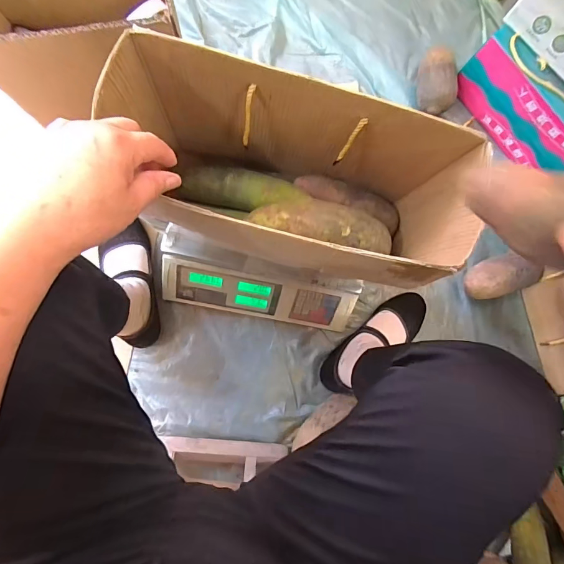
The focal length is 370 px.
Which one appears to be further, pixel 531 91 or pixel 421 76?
pixel 421 76

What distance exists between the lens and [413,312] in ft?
2.31

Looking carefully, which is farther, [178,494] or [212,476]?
[212,476]

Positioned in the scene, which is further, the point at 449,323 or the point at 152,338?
the point at 449,323

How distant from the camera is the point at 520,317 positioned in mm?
750

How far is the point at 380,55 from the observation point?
76.8cm

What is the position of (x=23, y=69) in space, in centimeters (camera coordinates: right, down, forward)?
(-32.6, -26.9, 47.3)

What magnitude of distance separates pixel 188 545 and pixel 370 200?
1.472 ft

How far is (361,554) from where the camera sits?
311 mm

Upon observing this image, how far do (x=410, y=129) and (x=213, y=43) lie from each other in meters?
0.56

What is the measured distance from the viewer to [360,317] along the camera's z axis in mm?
723

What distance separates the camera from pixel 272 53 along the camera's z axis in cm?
73.7

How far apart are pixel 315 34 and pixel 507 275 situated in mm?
591

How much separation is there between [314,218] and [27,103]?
1.410ft

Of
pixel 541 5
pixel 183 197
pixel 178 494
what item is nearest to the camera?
pixel 178 494

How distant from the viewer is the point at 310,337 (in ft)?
2.31

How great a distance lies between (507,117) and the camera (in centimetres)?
72.0

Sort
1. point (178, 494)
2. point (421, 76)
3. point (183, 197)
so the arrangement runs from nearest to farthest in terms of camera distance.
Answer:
point (178, 494) → point (183, 197) → point (421, 76)

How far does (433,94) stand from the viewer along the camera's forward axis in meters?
0.70

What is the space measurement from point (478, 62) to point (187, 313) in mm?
701

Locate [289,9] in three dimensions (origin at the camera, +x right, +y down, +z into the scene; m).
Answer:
(0.016, -0.543, 0.746)

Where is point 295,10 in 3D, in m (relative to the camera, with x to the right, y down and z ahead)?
(0.027, -0.541, 0.747)

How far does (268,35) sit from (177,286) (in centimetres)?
52.0
